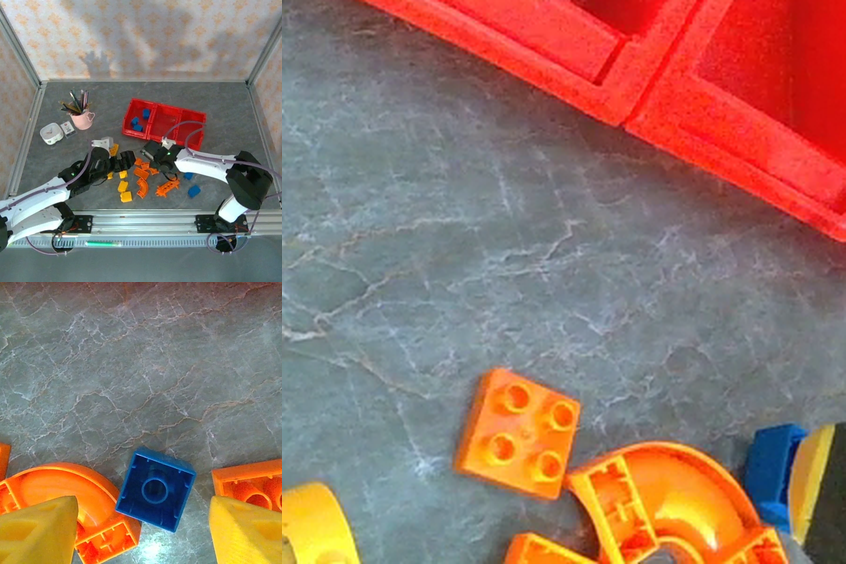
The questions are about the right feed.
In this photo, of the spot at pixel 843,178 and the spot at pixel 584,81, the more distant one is the spot at pixel 843,178.
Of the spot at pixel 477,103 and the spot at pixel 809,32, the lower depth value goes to the spot at pixel 477,103.
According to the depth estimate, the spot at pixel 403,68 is 25.2 centimetres from the camera.
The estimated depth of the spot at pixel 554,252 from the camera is 26.1 centimetres.
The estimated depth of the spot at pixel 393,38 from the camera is 25.4 centimetres.
